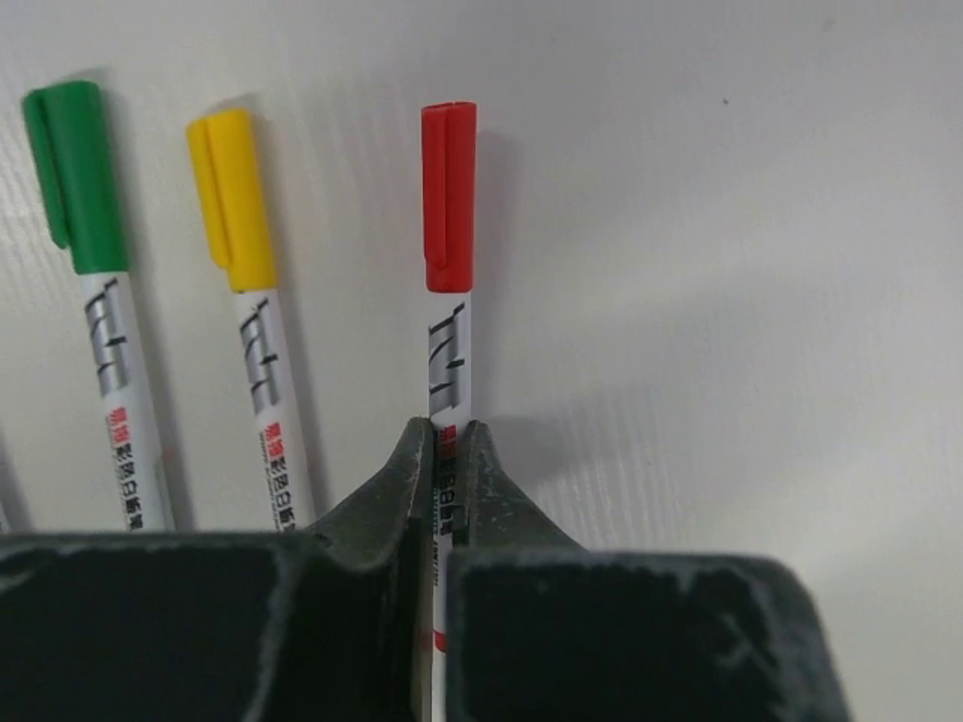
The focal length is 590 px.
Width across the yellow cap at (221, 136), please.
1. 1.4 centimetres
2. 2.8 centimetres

1

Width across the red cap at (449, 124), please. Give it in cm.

1.0 centimetres

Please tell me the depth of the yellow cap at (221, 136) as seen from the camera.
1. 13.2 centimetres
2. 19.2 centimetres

1

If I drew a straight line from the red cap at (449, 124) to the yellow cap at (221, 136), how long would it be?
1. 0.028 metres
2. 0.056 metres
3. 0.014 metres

2

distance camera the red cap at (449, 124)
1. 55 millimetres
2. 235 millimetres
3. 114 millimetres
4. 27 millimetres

3

